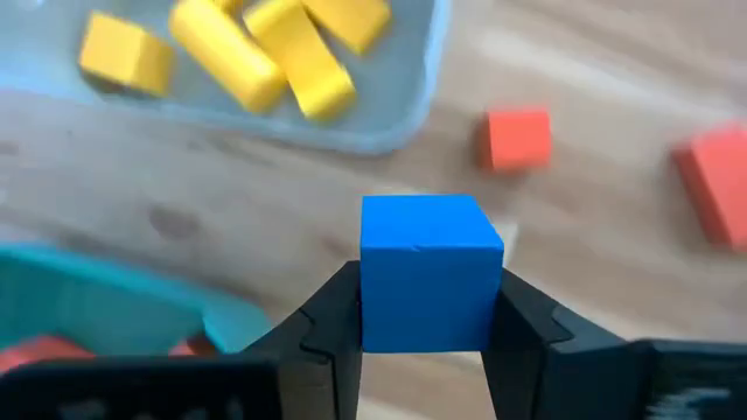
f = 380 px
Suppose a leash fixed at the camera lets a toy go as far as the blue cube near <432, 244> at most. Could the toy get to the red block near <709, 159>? no
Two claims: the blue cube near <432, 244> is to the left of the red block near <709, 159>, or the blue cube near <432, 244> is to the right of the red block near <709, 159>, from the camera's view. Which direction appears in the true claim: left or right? left
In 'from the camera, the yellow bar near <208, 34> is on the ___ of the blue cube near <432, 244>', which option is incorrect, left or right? right
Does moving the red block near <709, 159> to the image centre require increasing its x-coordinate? no
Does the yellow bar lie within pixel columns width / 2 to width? no
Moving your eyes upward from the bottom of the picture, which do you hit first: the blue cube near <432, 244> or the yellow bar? the blue cube
